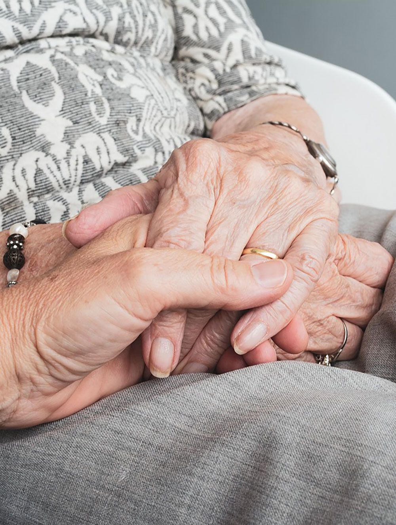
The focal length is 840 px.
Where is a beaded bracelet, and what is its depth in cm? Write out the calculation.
Position in the image: (17, 249)
Endpoints: (6, 287), (24, 222)
Span in pixels = √((24 − 6)² + (287 − 222)²) = 67 px
Actual span ≈ 2.9 cm
Distance from the camera = focal length × actual span ÷ span in pixels = 840 × 2.9 ÷ 67 = 36.4 cm
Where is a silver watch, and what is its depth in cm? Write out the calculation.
Position in the image: (316, 153)
Endpoints: (278, 120), (337, 182)
Span in pixels = √((337 − 278)² + (182 − 120)²) = 86 px
Actual span ≈ 4.6 cm
Distance from the camera = focal length × actual span ÷ span in pixels = 840 × 4.6 ÷ 86 = 44.9 cm
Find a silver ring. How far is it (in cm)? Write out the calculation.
Position in the image: (335, 354)
Endpoints: (322, 364), (347, 328)
Span in pixels = √((347 − 322)² + (364 − 328)²) = 44 px
Actual span ≈ 2.0 cm
Distance from the camera = focal length × actual span ÷ span in pixels = 840 × 2.0 ÷ 44 = 38.2 cm
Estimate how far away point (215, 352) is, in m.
0.358
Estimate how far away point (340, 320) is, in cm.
39.2
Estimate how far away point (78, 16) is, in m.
0.424
